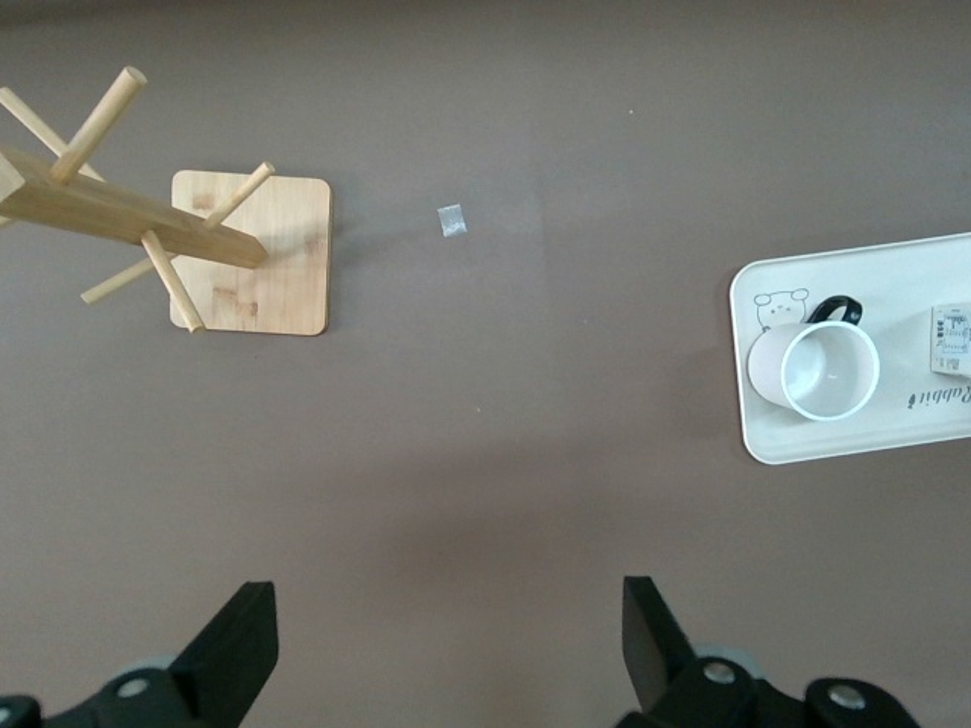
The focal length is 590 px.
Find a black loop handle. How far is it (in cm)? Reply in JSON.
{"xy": [838, 302], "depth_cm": 59.6}
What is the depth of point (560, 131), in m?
0.605
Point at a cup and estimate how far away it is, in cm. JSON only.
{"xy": [813, 367], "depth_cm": 63.2}
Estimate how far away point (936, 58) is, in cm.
60.4
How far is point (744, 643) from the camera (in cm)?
65.7
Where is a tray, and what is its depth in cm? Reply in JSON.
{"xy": [918, 405], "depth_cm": 63.8}
